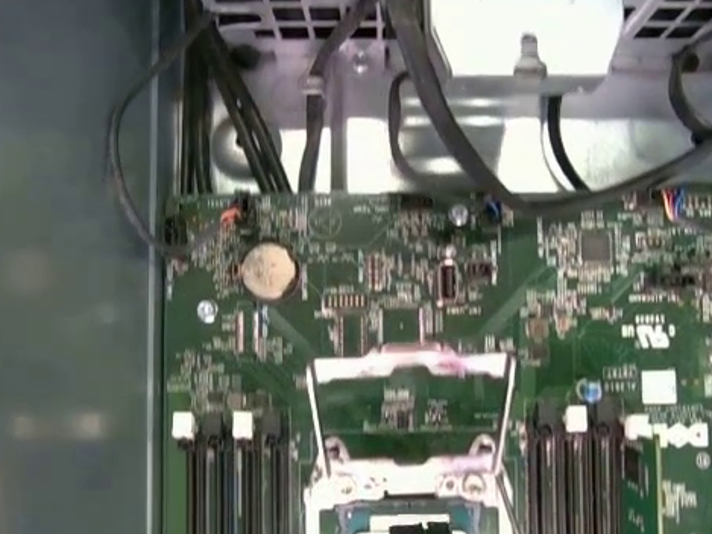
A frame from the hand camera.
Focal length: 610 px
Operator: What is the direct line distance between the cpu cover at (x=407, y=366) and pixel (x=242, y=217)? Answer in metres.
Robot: approximately 0.080 metres
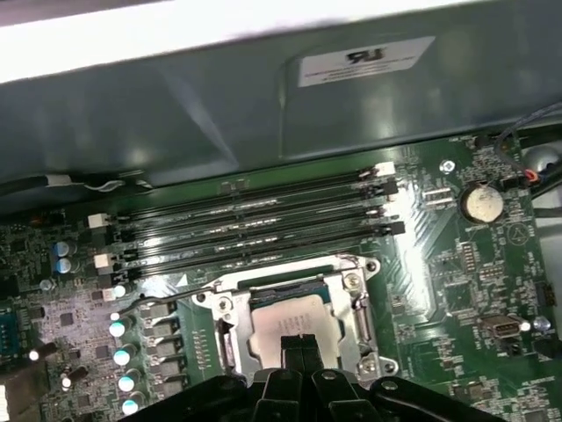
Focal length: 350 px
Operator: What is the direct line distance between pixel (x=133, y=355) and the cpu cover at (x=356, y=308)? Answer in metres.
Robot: approximately 0.121 metres
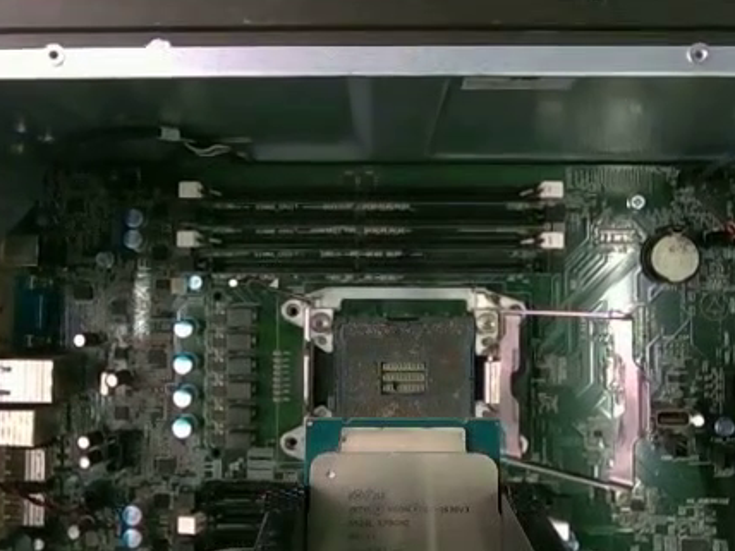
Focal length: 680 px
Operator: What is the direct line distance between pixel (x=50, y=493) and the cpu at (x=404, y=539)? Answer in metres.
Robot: approximately 0.191 metres
